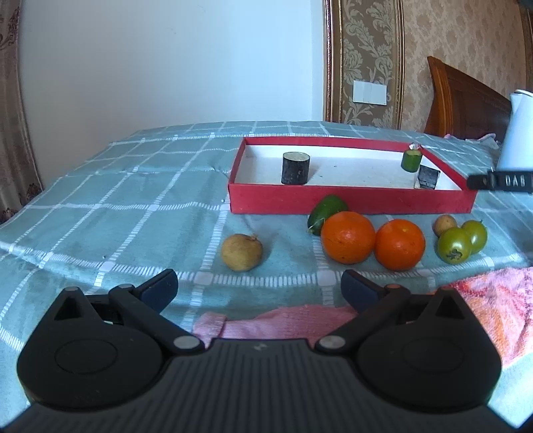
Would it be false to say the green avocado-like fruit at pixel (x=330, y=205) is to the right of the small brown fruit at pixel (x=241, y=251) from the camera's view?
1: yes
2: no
2
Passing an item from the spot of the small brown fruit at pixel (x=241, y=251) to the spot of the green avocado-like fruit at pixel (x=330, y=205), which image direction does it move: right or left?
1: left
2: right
2
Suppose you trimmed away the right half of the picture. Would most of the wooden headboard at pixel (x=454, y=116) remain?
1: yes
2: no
2
